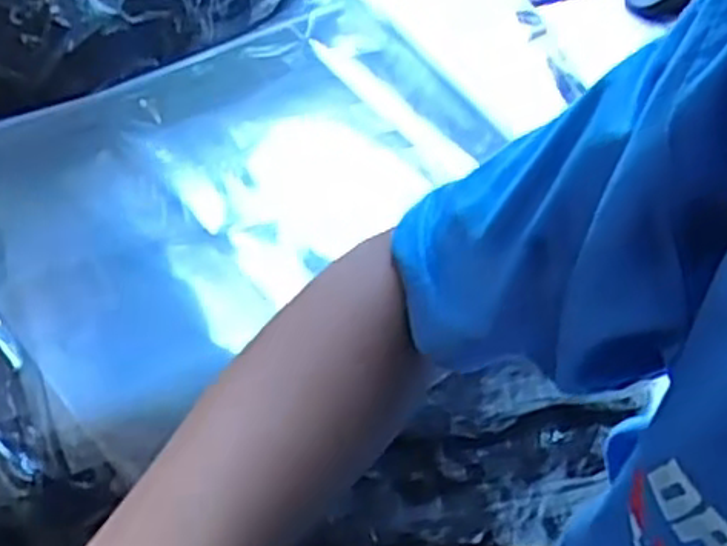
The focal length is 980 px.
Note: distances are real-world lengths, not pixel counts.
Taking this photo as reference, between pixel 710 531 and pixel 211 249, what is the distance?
1.358 ft

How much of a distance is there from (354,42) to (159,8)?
153mm

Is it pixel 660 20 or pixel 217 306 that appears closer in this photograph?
pixel 217 306

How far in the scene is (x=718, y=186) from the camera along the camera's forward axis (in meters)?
0.285

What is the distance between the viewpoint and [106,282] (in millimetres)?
622

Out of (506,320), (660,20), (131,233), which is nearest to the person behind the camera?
(506,320)

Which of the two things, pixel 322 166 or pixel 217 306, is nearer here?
pixel 217 306

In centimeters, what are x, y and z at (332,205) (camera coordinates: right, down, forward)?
(-2.1, -4.6, 67.1)

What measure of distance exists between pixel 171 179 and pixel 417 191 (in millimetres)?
169

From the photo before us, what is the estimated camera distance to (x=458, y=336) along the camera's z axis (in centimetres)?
35.9

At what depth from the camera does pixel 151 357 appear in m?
0.585

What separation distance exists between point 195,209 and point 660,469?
0.423 m

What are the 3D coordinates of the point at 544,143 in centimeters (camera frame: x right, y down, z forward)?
(6.2, -4.4, 33.8)

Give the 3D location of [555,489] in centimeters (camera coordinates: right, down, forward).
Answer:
(14.2, 16.0, 72.3)

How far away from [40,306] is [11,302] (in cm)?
2.1

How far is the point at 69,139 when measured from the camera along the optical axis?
697 millimetres

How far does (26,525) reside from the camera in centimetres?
57.3

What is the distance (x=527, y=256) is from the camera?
334 millimetres

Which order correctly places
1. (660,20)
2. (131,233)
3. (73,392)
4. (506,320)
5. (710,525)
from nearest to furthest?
(710,525) → (506,320) → (73,392) → (131,233) → (660,20)

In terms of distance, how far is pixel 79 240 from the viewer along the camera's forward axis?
0.642 m

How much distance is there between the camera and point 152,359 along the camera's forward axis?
58.4 centimetres

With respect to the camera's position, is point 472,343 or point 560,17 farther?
point 560,17

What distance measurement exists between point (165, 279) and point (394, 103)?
0.730 feet
